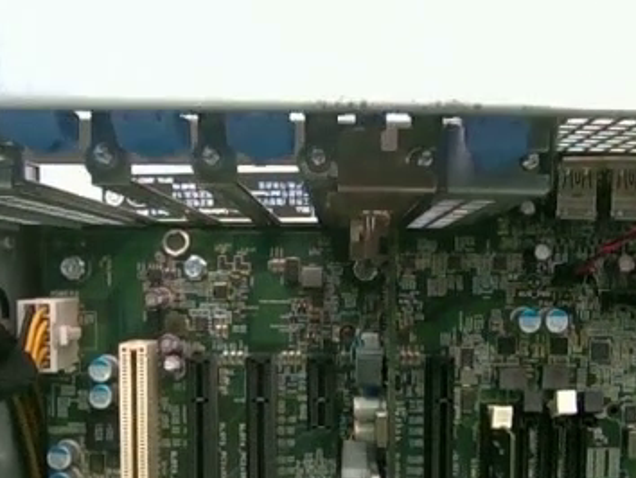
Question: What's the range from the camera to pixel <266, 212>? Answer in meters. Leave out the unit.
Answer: 0.208

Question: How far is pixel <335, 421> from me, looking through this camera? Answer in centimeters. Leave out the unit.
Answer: 24.0

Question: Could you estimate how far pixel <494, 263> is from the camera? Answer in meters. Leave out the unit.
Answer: 0.243

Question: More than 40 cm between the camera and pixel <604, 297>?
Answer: no

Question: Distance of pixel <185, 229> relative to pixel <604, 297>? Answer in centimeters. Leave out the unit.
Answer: 14.7

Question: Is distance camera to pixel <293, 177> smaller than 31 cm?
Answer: yes

